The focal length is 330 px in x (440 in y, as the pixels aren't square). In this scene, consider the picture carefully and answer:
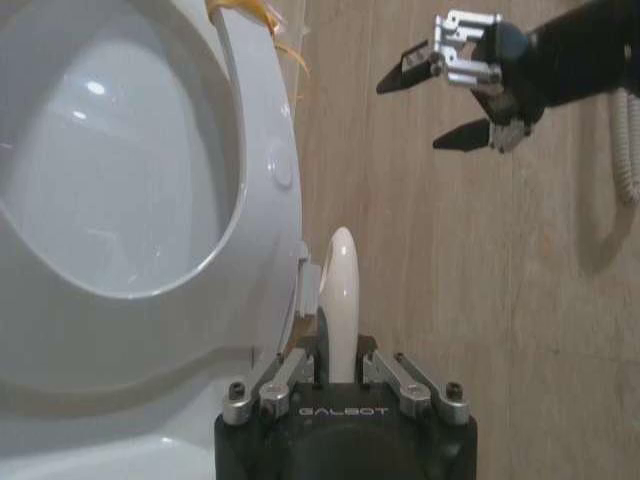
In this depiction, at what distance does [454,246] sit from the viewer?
1.908ft

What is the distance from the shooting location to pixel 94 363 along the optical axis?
10.77 inches

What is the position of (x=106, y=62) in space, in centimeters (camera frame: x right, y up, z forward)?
(-23.5, 14.9, 35.1)

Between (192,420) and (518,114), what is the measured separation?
391 millimetres

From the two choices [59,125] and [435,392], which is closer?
[435,392]

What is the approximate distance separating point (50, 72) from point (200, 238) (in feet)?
0.610

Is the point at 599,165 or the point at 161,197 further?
the point at 599,165

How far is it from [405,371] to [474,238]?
1.590ft

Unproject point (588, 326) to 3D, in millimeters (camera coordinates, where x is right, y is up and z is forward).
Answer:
(367, -84, 447)

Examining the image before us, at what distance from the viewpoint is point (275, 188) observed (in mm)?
370

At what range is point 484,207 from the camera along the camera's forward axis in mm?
560

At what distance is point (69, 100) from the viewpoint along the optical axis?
1.052 ft

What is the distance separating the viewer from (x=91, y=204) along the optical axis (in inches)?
12.76

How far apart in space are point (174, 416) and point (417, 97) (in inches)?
24.13

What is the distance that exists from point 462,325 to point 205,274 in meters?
0.431

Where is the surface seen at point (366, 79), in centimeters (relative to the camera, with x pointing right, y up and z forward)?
(10.3, 29.9, 78.0)

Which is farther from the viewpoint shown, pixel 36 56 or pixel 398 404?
pixel 36 56

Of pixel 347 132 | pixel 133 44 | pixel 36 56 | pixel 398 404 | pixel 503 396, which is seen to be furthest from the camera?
pixel 347 132

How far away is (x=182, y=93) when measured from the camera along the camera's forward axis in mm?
411

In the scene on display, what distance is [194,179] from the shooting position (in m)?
0.407

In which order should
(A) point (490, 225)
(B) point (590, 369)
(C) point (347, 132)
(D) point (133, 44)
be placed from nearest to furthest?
(D) point (133, 44)
(B) point (590, 369)
(A) point (490, 225)
(C) point (347, 132)

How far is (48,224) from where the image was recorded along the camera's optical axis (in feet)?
0.973

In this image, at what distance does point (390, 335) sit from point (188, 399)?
39.6 cm
